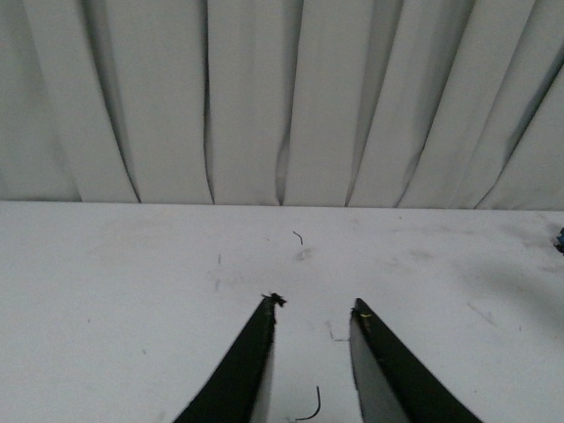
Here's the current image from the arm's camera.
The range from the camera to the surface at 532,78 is 52.4 cm.
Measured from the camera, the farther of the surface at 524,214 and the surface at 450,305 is the surface at 524,214.
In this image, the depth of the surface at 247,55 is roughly 48.9 cm.
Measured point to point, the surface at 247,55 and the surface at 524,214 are 54.3 cm apart.
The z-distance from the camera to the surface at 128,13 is 45.5 cm.
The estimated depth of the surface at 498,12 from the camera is 46.4 cm.
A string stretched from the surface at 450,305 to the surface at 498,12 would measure 35.9 cm.
